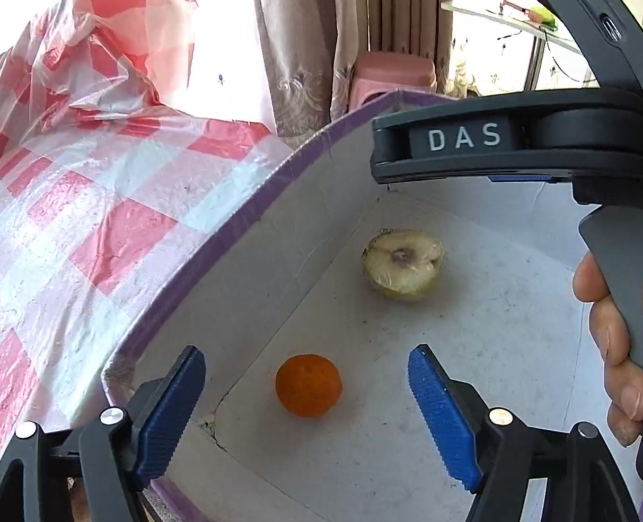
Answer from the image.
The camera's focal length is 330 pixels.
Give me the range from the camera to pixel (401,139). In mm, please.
around 92 mm
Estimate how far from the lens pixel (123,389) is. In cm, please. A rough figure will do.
around 11 cm
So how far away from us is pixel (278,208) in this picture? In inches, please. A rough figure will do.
around 7 in
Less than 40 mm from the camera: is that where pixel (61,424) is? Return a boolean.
false
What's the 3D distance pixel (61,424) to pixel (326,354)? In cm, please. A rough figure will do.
around 18 cm
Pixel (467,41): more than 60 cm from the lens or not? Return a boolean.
true
